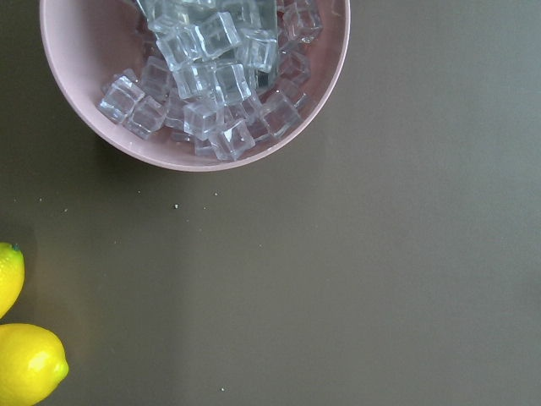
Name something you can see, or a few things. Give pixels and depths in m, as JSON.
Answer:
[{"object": "ice cubes", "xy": [211, 76], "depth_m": 0.264}, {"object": "pink bowl", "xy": [71, 68], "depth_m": 0.267}]

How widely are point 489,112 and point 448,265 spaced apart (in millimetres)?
145

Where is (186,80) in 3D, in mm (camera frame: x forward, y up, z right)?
(268, 83, -58)

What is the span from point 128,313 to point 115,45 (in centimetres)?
23.3

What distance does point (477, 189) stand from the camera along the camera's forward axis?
363mm

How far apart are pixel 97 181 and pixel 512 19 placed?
0.404 meters

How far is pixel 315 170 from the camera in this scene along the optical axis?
14.05 inches

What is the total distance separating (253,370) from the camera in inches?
14.45

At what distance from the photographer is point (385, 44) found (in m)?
0.352

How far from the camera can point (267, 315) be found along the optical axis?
0.364 meters

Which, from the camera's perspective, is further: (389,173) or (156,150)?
(389,173)

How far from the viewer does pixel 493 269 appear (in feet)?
1.207

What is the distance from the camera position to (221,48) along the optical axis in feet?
0.842

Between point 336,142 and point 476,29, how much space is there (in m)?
0.163

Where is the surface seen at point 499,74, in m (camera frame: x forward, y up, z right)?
(0.357, 0.116, 0.208)

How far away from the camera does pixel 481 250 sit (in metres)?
0.367

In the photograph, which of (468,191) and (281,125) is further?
(468,191)
